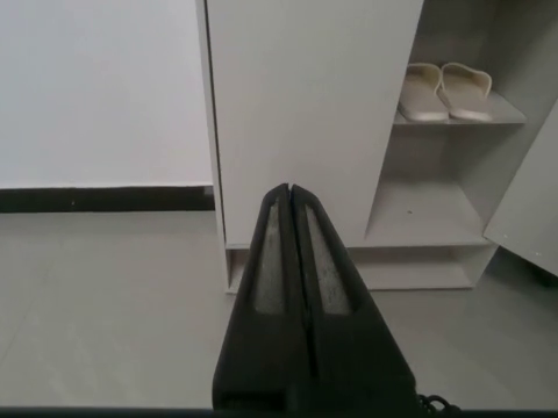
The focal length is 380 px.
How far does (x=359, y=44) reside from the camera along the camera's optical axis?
475 millimetres

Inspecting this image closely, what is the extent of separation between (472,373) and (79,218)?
92.2 centimetres

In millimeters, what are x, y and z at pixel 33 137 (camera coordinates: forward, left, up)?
(827, 555, 161)

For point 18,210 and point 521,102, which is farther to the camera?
point 18,210

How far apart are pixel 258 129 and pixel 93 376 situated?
0.527 meters

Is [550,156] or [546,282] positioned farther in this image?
[546,282]

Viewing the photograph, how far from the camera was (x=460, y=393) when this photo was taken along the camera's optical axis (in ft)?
2.210

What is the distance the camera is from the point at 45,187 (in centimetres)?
90.8

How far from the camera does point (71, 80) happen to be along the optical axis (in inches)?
29.75

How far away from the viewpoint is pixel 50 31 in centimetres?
69.6

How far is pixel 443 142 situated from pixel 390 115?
430 mm

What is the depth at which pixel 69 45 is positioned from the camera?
2.343 ft

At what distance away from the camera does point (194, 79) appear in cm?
76.6

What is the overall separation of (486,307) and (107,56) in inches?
35.83

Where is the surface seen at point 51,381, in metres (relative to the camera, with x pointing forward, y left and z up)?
(0.648, 0.405, -0.307)

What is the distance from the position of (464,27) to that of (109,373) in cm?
92.6

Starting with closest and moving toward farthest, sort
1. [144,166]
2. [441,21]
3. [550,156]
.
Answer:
[550,156]
[441,21]
[144,166]

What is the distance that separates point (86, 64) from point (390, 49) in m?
0.586

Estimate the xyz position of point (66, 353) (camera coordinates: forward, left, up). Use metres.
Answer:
(0.683, 0.396, -0.270)

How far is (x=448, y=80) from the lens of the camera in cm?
69.6

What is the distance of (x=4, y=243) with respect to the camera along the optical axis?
0.873 metres

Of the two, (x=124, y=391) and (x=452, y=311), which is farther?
(x=452, y=311)

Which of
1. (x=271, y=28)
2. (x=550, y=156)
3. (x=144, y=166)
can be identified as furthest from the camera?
(x=144, y=166)
